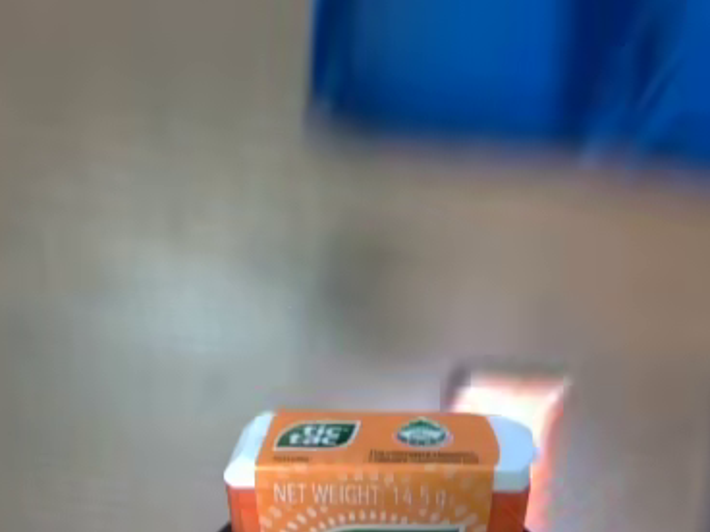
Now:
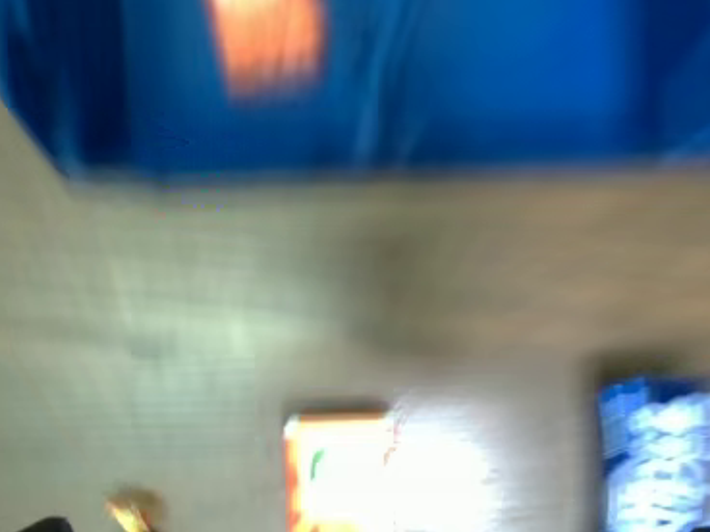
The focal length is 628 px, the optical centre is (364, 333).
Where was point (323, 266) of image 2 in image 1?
[508, 248]
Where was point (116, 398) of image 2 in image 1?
[297, 345]
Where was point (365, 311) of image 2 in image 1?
[541, 296]
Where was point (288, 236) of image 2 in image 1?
[480, 215]
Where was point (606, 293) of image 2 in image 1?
out of view
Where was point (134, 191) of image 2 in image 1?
[342, 152]
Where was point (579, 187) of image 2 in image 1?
out of view
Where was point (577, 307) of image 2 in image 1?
out of view
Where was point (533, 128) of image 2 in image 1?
out of view
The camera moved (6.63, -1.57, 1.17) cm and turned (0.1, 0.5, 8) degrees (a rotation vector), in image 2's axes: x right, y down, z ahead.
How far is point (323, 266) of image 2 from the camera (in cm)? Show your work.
In image 1: (508, 248)
Lens distortion: small
Without the rotation = (508, 248) rotated by (-0.1, -0.5, -8) degrees = (489, 230)
Disparity in x = 489 - 323 = 166 px
Pixels from centre = 489 - 364 = 125 px
Depth = (focal length × move right - pixels from centre × move ahead) / disparity = (628 × 6.63 - 125 × 1.17) / 166 = (4163.64 - 146.25) / 166 = 4017.39 / 166 = 24.2 cm
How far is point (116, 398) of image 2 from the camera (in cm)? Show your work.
In image 1: (297, 345)
Lens distortion: small
Without the rotation = (297, 345) rotated by (-0.1, -0.5, -8) degrees = (294, 356)
Disparity in x = 294 - 116 = 178 px
Pixels from centre = 294 - 364 = -70 px
Depth = (focal length × move right - pixels from centre × move ahead) / disparity = (628 × 6.63 - (-70) × 1.17) / 178 = (4163.64 - (-81.9)) / 178 = 4245.54 / 178 = 23.9 cm
